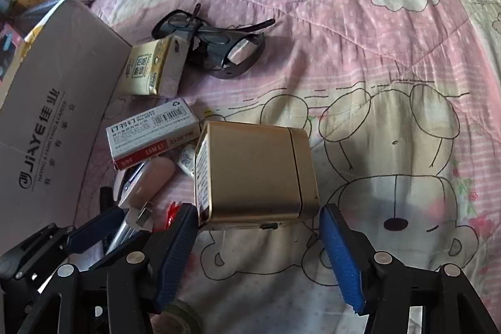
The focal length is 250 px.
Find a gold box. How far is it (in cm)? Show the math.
Location: (254, 177)
Opposite edges: (253, 124), (258, 225)
Size in the image = sqrt((258 - 253)^2 + (225 - 124)^2) = 101 px
Physical size: about 4.7 cm
Distance = focal length * physical size / size in the image = 250 * 4.7 / 101 = 11.6 cm
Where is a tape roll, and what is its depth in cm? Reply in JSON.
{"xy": [177, 326], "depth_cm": 12.9}
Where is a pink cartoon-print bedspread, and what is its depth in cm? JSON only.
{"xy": [426, 39], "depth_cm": 14.6}
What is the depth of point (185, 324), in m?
0.128
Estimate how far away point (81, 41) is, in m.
0.210
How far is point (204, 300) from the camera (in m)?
0.142
